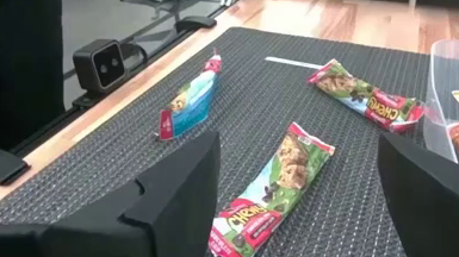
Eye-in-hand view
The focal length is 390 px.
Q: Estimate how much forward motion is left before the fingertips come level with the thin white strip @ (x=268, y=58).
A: about 38.7cm
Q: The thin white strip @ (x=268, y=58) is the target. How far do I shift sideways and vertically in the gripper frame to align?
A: left: 0.6cm, down: 9.6cm
